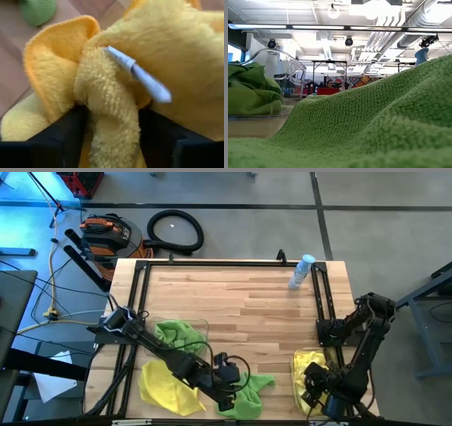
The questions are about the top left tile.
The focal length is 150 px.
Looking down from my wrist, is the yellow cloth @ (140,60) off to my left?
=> nope
